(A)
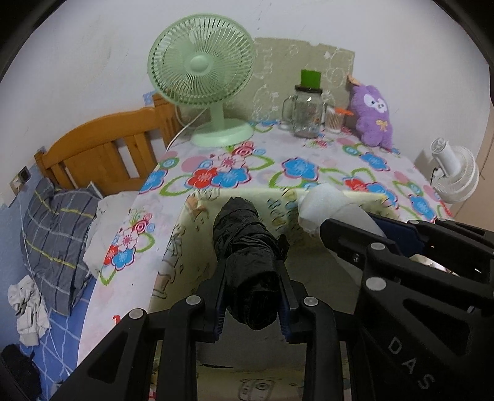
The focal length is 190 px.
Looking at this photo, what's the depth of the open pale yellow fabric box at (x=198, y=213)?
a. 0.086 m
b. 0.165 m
b. 0.165 m
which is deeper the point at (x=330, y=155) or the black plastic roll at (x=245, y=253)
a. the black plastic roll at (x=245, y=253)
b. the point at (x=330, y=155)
b. the point at (x=330, y=155)
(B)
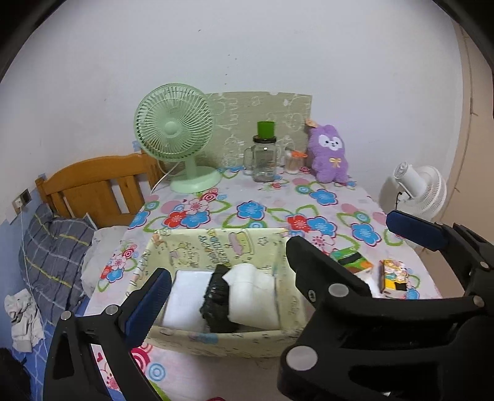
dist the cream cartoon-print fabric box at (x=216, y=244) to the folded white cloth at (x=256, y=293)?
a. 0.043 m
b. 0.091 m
b. 0.091 m
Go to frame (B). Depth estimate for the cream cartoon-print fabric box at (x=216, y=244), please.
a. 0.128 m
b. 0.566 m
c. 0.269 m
c. 0.269 m
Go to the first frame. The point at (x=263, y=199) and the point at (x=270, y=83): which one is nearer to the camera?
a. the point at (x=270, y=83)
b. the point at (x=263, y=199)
b. the point at (x=263, y=199)
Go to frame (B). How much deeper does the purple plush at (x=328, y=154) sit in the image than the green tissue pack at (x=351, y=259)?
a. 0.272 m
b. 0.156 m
a. 0.272 m
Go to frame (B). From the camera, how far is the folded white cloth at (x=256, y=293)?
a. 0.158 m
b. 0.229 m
b. 0.229 m
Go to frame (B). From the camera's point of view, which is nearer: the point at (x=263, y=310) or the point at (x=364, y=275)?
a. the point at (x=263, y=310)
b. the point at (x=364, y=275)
a. the point at (x=263, y=310)
